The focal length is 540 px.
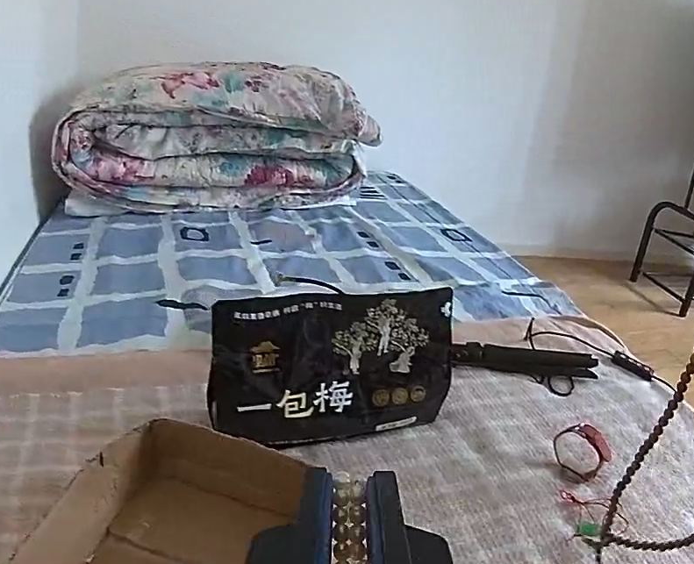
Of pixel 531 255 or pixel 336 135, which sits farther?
pixel 531 255

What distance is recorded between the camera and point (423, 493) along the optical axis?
1.512 feet

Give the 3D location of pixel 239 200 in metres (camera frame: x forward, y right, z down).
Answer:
(1.224, -0.247, -0.191)

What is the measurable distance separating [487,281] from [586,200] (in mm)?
1400

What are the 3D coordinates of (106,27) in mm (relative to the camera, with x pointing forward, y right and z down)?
(1360, -697, -771)

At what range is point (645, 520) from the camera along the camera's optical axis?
17.24 inches

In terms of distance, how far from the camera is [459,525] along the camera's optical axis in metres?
0.427

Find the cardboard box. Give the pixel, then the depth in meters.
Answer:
(132, 549), 0.354 meters

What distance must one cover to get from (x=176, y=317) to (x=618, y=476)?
0.600 meters

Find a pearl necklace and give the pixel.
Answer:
(347,527)

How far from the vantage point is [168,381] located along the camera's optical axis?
22.53 inches

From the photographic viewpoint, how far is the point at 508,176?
6.521 ft

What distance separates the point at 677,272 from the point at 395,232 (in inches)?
68.52

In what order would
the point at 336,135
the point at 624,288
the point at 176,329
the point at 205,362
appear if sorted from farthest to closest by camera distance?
the point at 624,288 > the point at 336,135 > the point at 176,329 > the point at 205,362

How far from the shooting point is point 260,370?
46.8 cm

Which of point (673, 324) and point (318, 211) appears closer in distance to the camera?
point (318, 211)

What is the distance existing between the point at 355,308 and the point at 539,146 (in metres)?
1.742

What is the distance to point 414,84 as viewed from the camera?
173.0cm

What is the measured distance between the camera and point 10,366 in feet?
1.780
